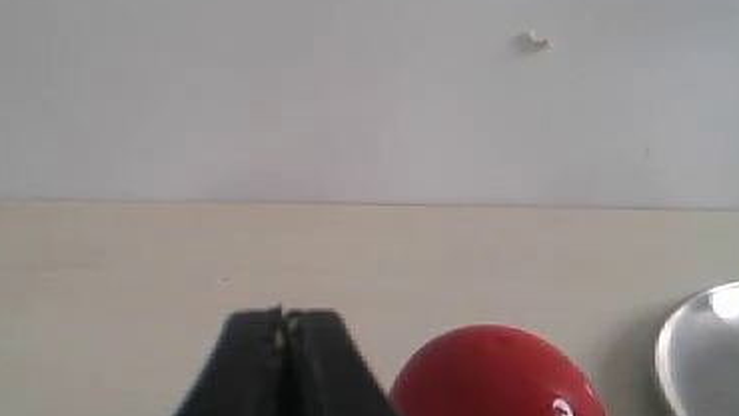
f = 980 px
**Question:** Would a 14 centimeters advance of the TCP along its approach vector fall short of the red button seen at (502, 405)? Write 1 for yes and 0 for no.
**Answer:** 1

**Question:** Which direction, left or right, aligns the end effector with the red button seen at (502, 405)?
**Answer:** right

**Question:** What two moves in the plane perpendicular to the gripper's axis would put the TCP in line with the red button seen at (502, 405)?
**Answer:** right by 8.9 centimeters, down by 17.5 centimeters

